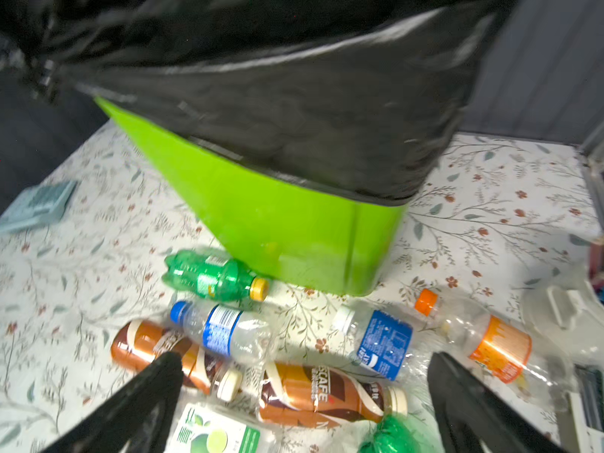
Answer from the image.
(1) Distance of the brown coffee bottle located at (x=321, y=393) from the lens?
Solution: 272 mm
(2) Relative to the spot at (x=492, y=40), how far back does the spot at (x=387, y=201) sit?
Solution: 81 mm
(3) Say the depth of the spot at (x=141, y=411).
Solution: 69 mm
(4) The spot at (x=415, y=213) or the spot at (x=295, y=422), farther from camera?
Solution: the spot at (x=415, y=213)
